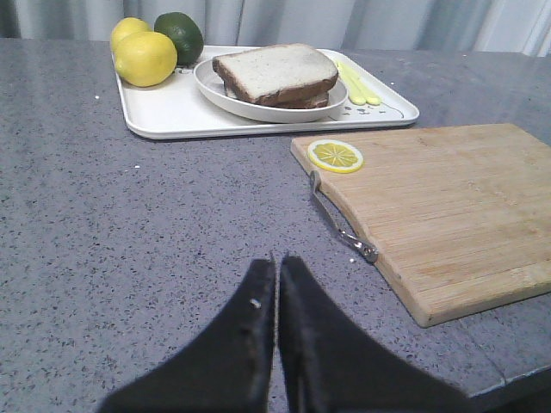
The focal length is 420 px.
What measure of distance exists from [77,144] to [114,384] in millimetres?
260

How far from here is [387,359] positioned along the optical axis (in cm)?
6.9

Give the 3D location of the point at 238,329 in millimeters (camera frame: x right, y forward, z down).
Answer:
(-7, 81, 27)

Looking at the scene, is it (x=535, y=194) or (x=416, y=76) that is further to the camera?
(x=416, y=76)

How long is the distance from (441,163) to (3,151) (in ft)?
1.416

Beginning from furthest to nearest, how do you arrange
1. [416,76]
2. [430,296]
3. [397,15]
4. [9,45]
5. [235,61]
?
[397,15]
[416,76]
[9,45]
[235,61]
[430,296]

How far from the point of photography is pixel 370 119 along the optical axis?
1.820 feet

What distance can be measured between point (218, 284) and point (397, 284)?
0.423ft

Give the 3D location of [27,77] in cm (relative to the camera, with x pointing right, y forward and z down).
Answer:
(-30.6, 52.3, -13.4)

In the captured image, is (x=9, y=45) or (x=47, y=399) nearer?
(x=47, y=399)

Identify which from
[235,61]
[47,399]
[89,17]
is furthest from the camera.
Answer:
[89,17]

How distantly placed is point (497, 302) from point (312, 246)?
13.9 cm

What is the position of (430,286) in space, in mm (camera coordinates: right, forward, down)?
(109, 301, 70)

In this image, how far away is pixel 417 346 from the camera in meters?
0.278

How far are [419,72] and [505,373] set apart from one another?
1.938 feet

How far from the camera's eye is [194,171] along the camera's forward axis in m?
0.408

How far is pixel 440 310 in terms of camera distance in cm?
28.6

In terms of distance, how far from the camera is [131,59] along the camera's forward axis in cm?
50.1

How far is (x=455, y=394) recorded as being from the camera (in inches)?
2.35

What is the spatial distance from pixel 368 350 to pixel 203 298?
23.0cm

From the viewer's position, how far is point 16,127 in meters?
0.428

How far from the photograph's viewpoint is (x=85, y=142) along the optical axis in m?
0.423

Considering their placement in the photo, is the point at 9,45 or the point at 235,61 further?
the point at 9,45
